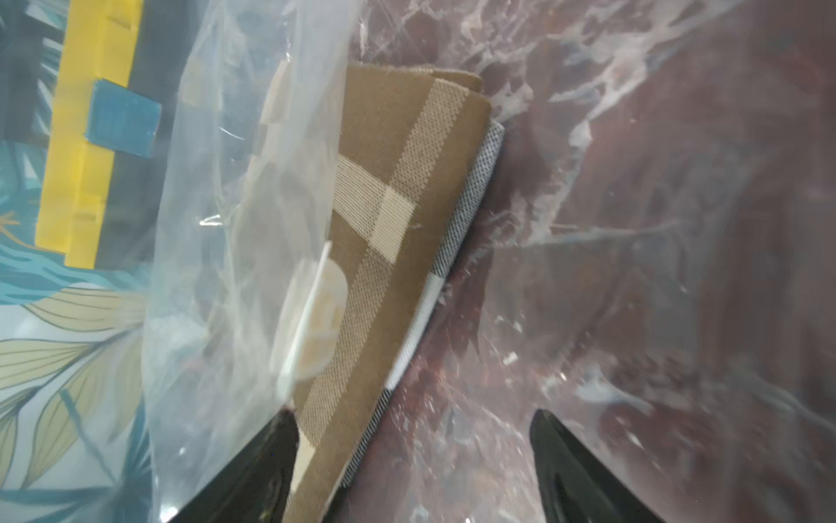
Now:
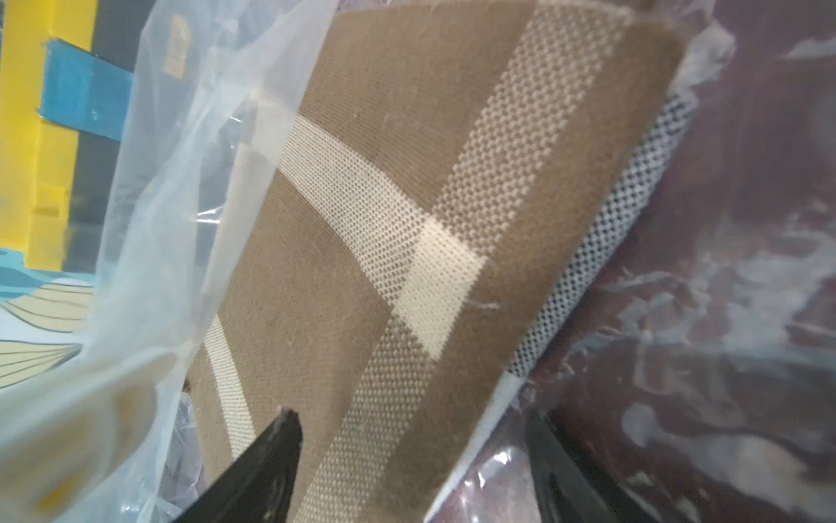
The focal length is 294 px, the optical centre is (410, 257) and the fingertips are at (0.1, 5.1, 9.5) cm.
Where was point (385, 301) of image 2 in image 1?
[364, 239]
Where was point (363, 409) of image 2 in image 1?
[354, 304]
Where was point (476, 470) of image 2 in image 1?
[425, 350]
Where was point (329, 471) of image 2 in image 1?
[334, 349]
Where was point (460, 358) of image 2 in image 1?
[405, 258]
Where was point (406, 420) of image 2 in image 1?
[379, 302]
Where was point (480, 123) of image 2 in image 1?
[411, 136]
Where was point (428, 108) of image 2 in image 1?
[385, 129]
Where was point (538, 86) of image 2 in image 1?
[435, 119]
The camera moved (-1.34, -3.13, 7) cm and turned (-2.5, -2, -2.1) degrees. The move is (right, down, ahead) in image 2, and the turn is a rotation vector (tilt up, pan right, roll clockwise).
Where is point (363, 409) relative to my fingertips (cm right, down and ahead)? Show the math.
Match in image 1: (354, 304)
Lens distortion: small
With the camera's turn undone = (354, 304) rotated by (2.5, 2, 2.1) degrees = (363, 289)
Shift in y = 289 - 409 = -120 px
Pixels from centre = 289 - 257 = 32 px
Depth = (focal length * move down - pixels from centre * move ahead) / shift = (294 * (-3.13) - 32 * 7) / (-120) = (-920.22 - 224) / (-120) = -1144.22 / (-120) = 9.5 cm
Right of the camera ~ -1.5 cm
Down from the camera ~ 4.6 cm
Offset = (right, down, depth) - fingertips = (-1.5, 4.6, 9.5) - (0.1, 5.1, 9.5) = (-1.6, -0.5, 0.0) cm
Would the fingertips close on that exact spot? yes
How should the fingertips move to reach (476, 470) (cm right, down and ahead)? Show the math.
Match in image 1: (425, 350)
Lens distortion: small
With the camera's turn undone = (425, 350) rotated by (2.5, 2, 2.1) degrees = (432, 337)
Shift in y = 337 - 470 = -133 px
Pixels from centre = 337 - 257 = 80 px
Depth = (focal length * move down - pixels from centre * move ahead) / shift = (294 * (-3.13) - 80 * 7) / (-133) = (-920.22 - 560) / (-133) = -1480.22 / (-133) = 11.1 cm
Right of the camera ~ 2.5 cm
Down from the camera ~ 7.5 cm
Offset = (right, down, depth) - fingertips = (2.5, 7.5, 11.1) - (0.1, 5.1, 9.5) = (2.4, 2.4, 1.6) cm
Would the fingertips close on that exact spot? no
